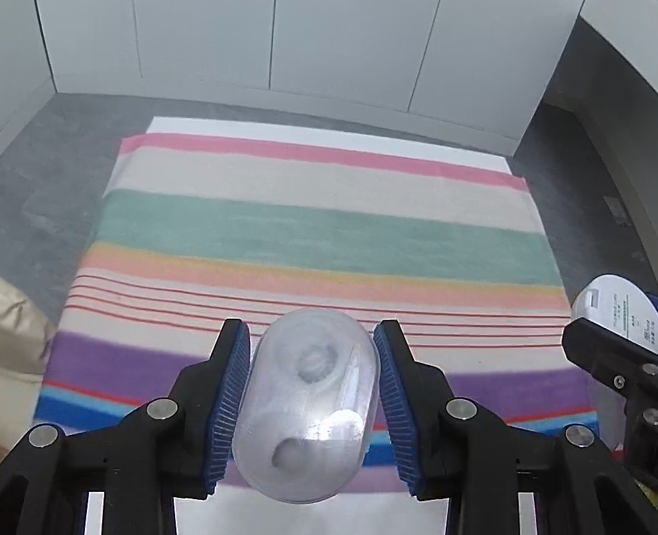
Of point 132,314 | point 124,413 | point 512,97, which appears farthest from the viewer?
point 512,97

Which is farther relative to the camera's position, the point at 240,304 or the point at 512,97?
the point at 512,97

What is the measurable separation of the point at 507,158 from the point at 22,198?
1633mm

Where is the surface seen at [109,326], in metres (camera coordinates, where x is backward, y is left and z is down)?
(-0.340, 0.204, 0.060)

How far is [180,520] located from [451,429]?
0.950ft

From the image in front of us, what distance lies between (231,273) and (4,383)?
28.9cm

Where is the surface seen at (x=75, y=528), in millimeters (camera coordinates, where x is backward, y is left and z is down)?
(-53, 45, 50)

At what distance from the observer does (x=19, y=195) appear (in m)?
0.948

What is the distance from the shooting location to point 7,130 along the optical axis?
40.20 inches

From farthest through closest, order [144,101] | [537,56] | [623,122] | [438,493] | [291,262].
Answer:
[623,122], [144,101], [537,56], [291,262], [438,493]

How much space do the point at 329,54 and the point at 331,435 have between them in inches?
48.45

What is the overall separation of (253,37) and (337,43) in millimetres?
258

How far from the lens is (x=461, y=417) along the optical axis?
0.243 ft

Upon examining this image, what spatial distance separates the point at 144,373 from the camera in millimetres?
325

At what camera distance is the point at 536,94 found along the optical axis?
1137 millimetres

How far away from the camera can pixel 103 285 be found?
36.2 cm

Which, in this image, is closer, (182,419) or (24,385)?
(182,419)

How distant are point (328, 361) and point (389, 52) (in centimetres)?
120.2

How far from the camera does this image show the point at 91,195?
0.993m

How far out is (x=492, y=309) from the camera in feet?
1.377

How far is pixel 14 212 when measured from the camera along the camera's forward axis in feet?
2.994

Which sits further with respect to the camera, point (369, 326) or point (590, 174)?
point (590, 174)

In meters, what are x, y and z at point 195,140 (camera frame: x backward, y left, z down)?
(-0.502, 0.177, -0.167)
